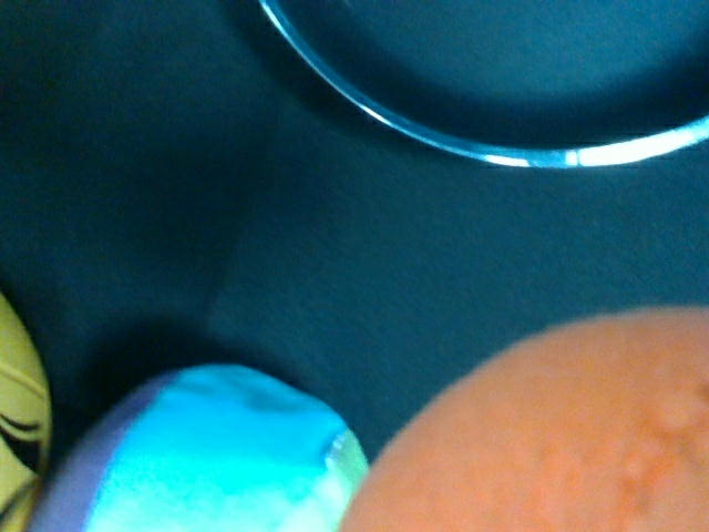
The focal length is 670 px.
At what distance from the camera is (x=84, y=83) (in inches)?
10.59

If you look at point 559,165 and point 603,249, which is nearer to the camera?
point 559,165

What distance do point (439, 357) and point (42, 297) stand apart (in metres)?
0.159

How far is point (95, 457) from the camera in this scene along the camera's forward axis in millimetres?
191

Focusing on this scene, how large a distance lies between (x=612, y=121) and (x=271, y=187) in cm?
13.2

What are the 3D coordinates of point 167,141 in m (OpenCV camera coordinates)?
(-0.074, -0.050, 0.268)

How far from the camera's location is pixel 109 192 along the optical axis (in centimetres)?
26.9

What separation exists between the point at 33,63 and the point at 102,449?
0.536 feet

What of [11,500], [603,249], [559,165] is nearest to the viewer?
[11,500]

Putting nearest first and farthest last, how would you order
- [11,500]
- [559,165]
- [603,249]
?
[11,500]
[559,165]
[603,249]

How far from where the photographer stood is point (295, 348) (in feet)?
0.874

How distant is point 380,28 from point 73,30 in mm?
121

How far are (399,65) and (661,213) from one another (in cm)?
11.6

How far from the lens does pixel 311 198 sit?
0.266 metres

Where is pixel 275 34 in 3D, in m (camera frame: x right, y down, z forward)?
(-0.032, -0.091, 0.266)

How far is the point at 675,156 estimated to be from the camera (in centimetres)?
26.1

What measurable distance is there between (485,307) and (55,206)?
6.86 inches

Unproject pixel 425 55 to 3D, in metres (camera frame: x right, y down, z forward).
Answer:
(0.027, -0.082, 0.263)

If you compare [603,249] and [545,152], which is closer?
[545,152]

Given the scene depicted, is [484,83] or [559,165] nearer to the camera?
[559,165]

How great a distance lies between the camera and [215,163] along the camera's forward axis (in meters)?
0.267

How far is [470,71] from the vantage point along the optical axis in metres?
0.263

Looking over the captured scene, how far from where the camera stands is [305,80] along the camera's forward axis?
0.872 feet
